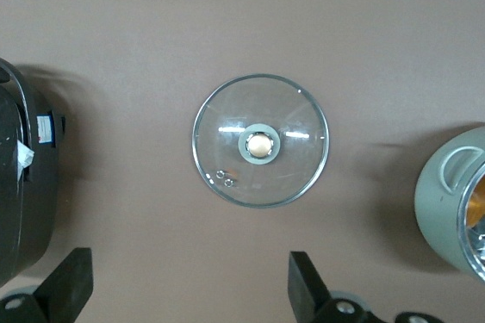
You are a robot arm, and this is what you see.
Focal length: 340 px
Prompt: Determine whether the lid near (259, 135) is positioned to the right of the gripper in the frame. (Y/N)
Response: Y

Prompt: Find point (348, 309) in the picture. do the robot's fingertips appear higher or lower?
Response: In the picture, the robot's fingertips appear higher than point (348, 309).

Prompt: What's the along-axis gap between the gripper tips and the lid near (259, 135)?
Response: Around 38.4 cm forward.

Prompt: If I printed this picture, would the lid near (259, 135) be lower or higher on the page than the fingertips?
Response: The lid near (259, 135) is higher in the picture.

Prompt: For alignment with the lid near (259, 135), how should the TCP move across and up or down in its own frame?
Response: You'd move 8.7 cm right and 4.1 cm up.

